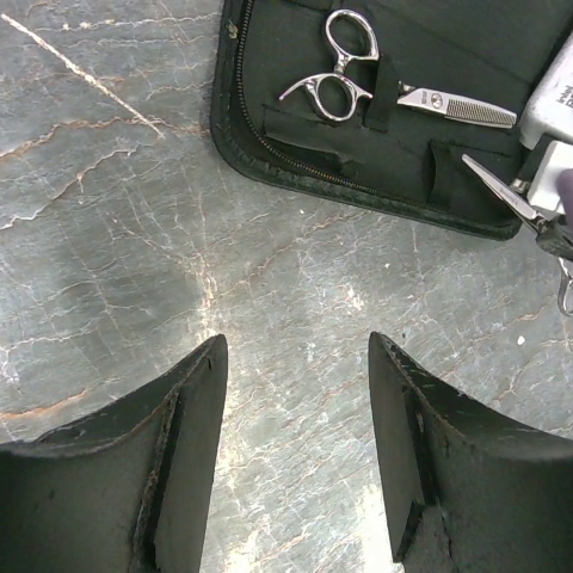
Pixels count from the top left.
[INFO] required lateral move for the case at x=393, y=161: right
[INFO] the silver scissors at x=458, y=108 lateral offset relative to the gripper (centimetres; positive means right): 9
[INFO] fingers to the case forward along the gripper's axis (centimetres): 13
[INFO] the silver scissors at x=458, y=108 depth (from camera) (centimetres): 27
